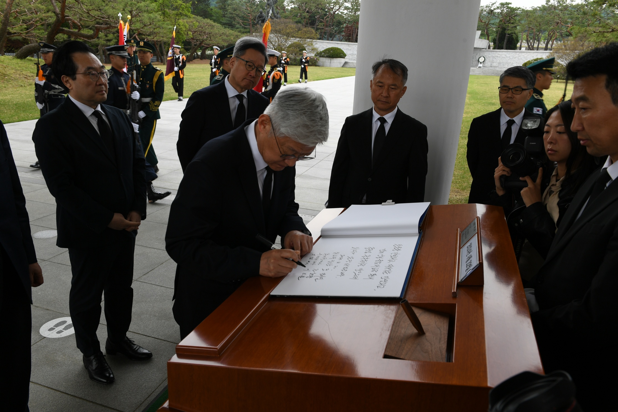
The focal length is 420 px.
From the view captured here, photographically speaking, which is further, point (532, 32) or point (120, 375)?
point (532, 32)

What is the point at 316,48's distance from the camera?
42.5 metres

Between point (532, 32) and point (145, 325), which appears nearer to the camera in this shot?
point (145, 325)

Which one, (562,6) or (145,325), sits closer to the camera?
(145,325)

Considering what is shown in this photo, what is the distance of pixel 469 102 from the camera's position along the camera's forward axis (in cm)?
1653

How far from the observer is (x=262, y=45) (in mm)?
3070

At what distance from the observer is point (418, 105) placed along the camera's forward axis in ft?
10.4

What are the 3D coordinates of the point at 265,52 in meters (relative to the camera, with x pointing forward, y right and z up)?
(3.15, -0.33, 1.14)

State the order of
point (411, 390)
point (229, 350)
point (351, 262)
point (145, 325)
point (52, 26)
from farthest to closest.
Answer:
point (52, 26) > point (145, 325) > point (351, 262) > point (229, 350) > point (411, 390)

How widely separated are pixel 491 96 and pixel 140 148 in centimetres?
1867

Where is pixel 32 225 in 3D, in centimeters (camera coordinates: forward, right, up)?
(415, -272, -19)

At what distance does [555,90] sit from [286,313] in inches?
942

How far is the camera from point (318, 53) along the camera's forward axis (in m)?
41.4

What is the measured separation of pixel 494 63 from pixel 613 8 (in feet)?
92.0

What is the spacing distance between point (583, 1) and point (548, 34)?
12.7 meters

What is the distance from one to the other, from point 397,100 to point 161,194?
11.3 ft

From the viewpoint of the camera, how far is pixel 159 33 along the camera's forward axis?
24422mm

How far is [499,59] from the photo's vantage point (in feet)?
117

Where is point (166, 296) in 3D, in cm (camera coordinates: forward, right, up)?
(303, -103, -65)

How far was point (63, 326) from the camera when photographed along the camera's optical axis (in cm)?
263

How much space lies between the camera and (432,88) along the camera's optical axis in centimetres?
309

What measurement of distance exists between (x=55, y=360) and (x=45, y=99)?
17.1 feet

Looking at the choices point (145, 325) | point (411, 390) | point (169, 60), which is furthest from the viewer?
point (169, 60)
